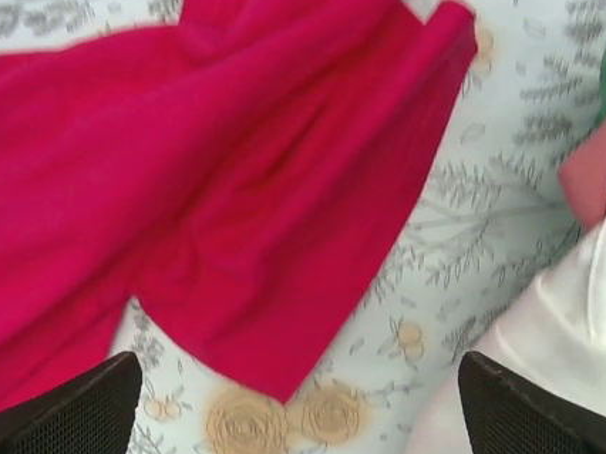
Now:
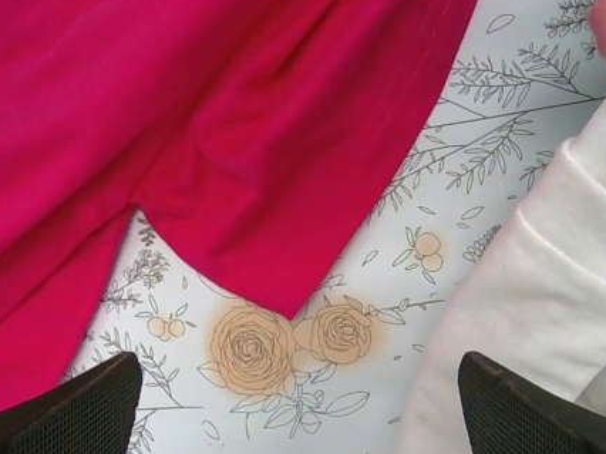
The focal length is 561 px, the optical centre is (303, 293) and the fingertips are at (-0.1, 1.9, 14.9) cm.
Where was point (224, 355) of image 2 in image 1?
[220, 436]
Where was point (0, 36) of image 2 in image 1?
out of view
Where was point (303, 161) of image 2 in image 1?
[294, 258]
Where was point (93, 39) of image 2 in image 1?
[91, 144]
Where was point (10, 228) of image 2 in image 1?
[10, 322]
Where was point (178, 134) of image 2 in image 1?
[172, 230]
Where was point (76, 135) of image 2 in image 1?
[76, 235]
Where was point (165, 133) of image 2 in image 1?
[161, 230]
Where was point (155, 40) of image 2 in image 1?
[154, 150]
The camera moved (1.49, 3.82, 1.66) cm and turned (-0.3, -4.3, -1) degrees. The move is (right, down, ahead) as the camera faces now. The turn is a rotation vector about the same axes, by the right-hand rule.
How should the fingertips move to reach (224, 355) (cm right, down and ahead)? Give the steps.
In image 1: (220, 436)
Lens distortion: small
With the camera's turn undone = (220, 436) rotated by (0.3, 4.3, 1) degrees = (260, 431)
Shift in y = 431 - 355 = 76 px
Pixels from centre = 431 - 293 = 138 px
Depth = (focal length · move down - pixels from centre · move ahead) / shift = (561 · 3.82 - 138 · 1.66) / 76 = (2143.02 - 229.08) / 76 = 1913.94 / 76 = 25.2 cm
Right of the camera = (x - centre x) · depth / focal length = (224 - 303) · 25.2 / 561 = -3.5 cm
Down from the camera = (y - centre y) · depth / focal length = (355 - 293) · 25.2 / 561 = 2.8 cm
From the fingertips = (right, down, depth) - fingertips = (-3.5, 2.8, 25.2) - (-0.1, 1.9, 14.9) = (-3.4, 0.9, 10.3) cm
Between the fingers? no
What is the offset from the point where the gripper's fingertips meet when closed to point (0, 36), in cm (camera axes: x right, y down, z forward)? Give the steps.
In image 1: out of view, so can't triangulate
Estimated depth ≈ 25.8 cm
Right of the camera ≈ -14.1 cm
Down from the camera ≈ -12.0 cm
From the fingertips = (right, down, depth) - fingertips = (-14.1, -12.0, 25.8) - (-0.1, 1.9, 14.9) = (-14.0, -13.9, 10.9) cm
Between the fingers? no
